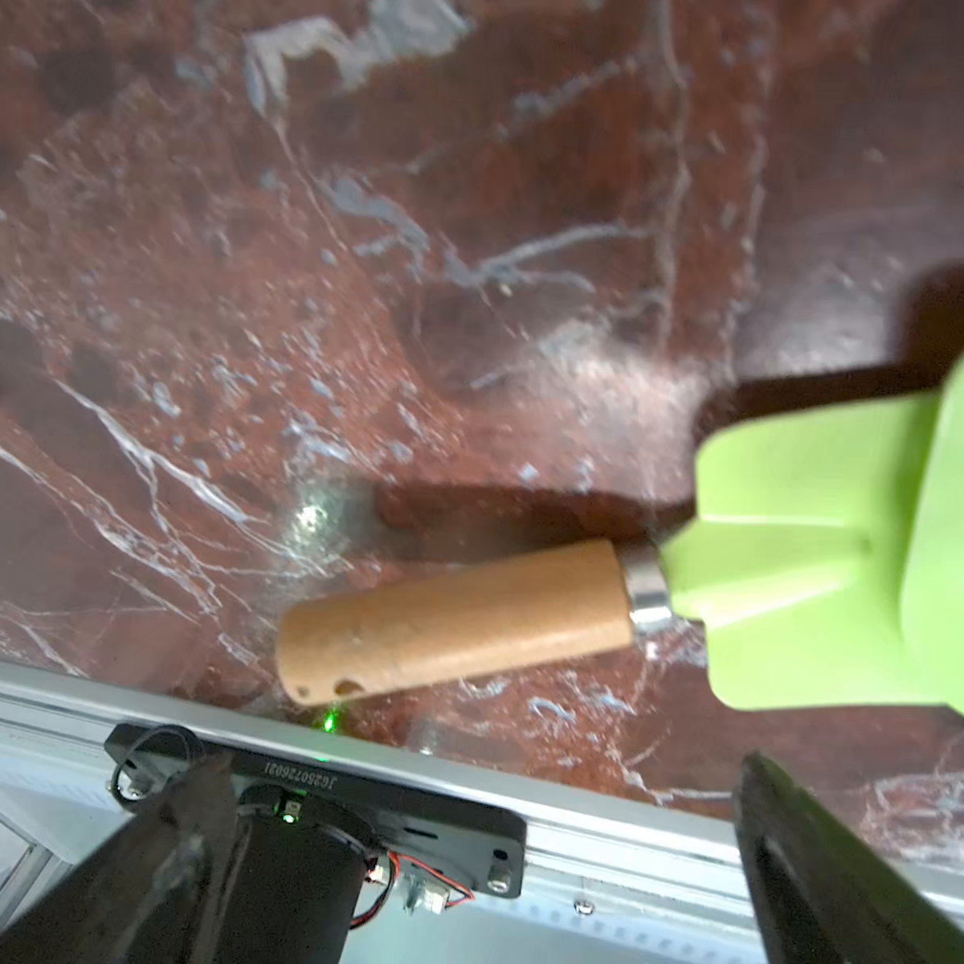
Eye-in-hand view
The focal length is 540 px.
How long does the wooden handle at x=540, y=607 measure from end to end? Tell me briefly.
Around 7.8 centimeters, longest side.

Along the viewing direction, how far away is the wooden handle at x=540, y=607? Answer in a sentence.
I'd say 11.6 centimeters.

